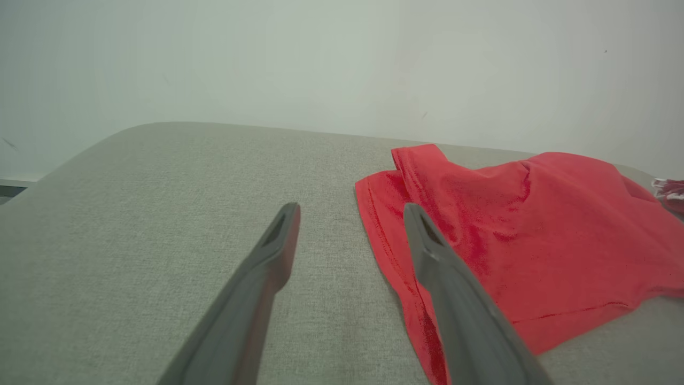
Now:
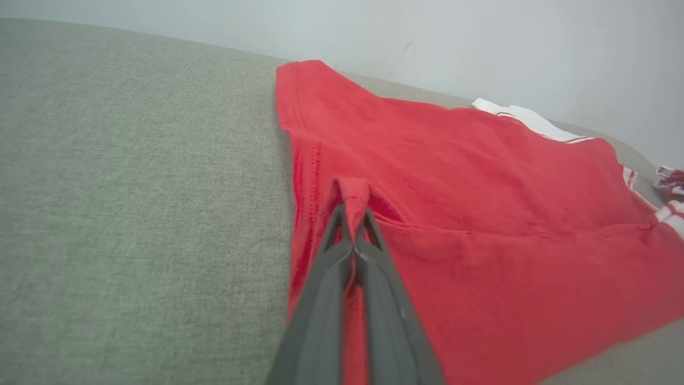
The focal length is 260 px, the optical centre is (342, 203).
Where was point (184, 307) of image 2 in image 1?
[300, 246]
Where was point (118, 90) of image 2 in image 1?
[248, 155]
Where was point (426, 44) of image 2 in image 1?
[439, 110]
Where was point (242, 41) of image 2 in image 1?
[303, 126]
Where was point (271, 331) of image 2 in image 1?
[345, 258]
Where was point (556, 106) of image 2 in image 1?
[569, 143]
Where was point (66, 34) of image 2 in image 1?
[208, 129]
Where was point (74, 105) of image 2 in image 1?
[227, 163]
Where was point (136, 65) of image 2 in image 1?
[253, 142]
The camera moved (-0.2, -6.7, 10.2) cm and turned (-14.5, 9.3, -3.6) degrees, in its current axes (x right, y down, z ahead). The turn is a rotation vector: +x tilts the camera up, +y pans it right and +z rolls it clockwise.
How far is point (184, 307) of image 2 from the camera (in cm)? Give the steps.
In image 1: (300, 246)
Lens distortion: small
Corrected for the turn = (300, 246) rotated by (14.5, -9.3, 3.6) degrees = (255, 176)
Disparity in y = 176 - 307 = -131 px
Pixels from centre = 176 - 203 = -27 px
Depth = (focal length × move down - pixels from centre × move ahead) / disparity = (260 × (-6.7) - (-27) × 10.2) / (-131) = (-1742 - (-275.4)) / (-131) = -1466.6 / (-131) = 11.2 cm
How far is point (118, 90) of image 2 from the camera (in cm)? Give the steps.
In image 1: (248, 155)
Lens distortion: too large to triangulate
Estimated depth ≈ 18.0 cm
